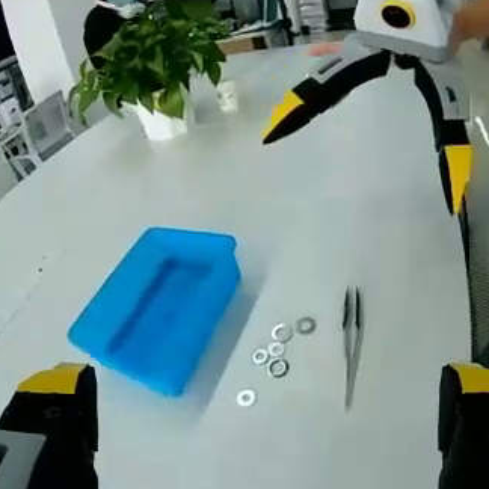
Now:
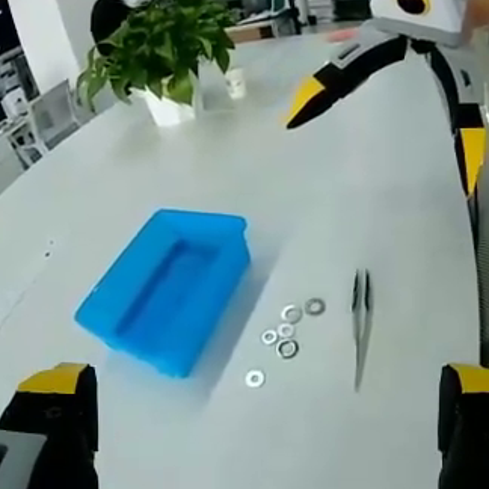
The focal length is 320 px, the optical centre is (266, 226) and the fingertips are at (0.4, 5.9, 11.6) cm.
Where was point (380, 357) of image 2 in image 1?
[370, 375]
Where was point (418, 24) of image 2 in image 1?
[403, 39]
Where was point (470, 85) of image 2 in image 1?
[455, 101]
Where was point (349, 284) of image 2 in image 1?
[339, 302]
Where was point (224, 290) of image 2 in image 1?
[215, 308]
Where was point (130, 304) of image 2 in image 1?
[123, 321]
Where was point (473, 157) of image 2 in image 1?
[458, 175]
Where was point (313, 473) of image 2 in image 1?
[306, 488]
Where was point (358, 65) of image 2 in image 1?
[338, 80]
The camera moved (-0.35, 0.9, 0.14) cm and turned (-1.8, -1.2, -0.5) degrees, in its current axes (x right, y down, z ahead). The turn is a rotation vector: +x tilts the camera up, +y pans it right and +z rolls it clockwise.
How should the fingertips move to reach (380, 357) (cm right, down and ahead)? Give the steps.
Same point in image 1: (370, 375)
Lens distortion: too large to triangulate
Estimated depth ~ 23.7 cm
Right of the camera ~ 9.4 cm
Down from the camera ~ 10.9 cm
Offset = (right, down, depth) - fingertips = (9.4, 10.9, 23.7) - (0.4, 5.9, 11.6) = (9.0, 5.0, 12.1) cm
Would closing now pinch that exact spot? no
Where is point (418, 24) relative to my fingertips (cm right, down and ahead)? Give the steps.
Same point in image 1: (403, 39)
Lens distortion: too large to triangulate
Estimated depth ~ 19.6 cm
Right of the camera ~ 12.1 cm
Down from the camera ~ -16.1 cm
Offset = (right, down, depth) - fingertips = (12.1, -16.1, 19.6) - (0.4, 5.9, 11.6) = (11.7, -22.0, 8.0) cm
Would closing now pinch that exact spot? no
